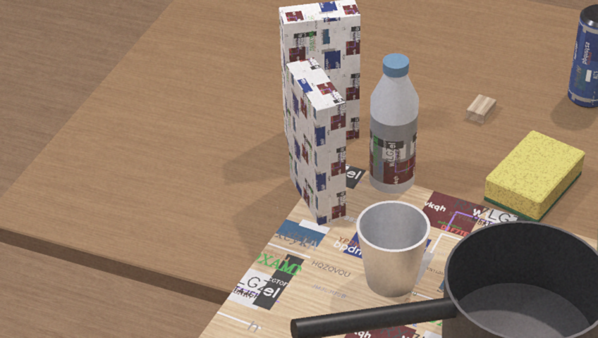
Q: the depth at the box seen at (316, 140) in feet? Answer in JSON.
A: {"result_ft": 4.2}
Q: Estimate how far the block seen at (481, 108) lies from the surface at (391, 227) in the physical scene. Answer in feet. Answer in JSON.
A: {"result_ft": 1.0}
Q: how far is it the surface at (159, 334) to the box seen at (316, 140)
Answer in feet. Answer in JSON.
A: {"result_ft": 4.0}
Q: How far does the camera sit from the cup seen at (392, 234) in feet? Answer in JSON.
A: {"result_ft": 4.2}
